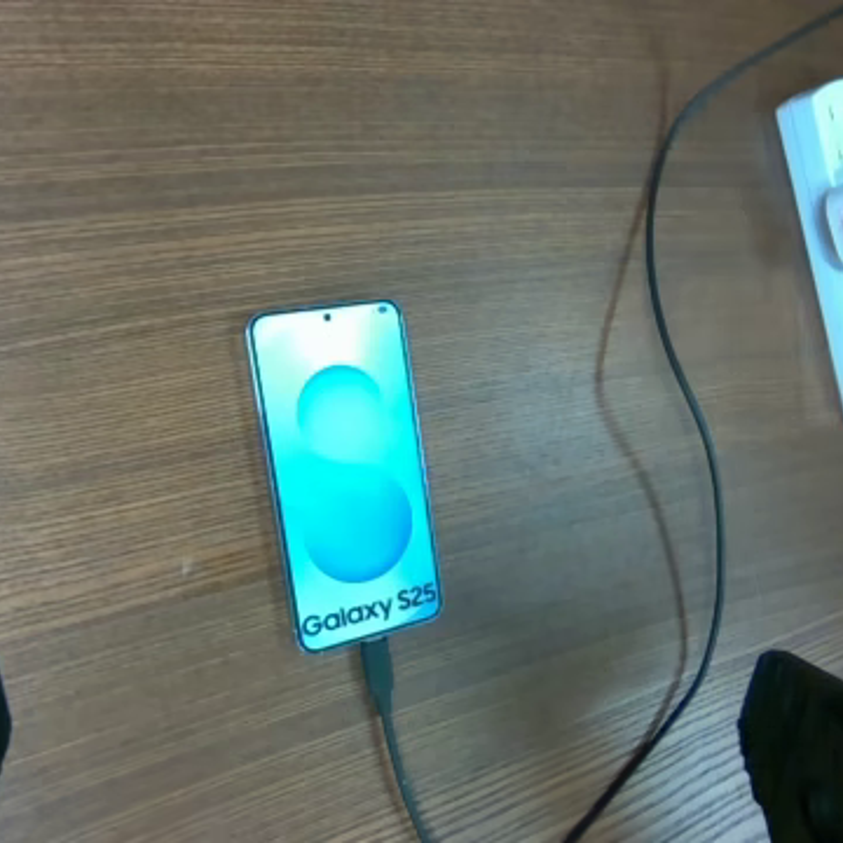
Question: fingers to the phone at (x=329, y=359) how far
Report lengths in cm. Number only.
Answer: 23.9

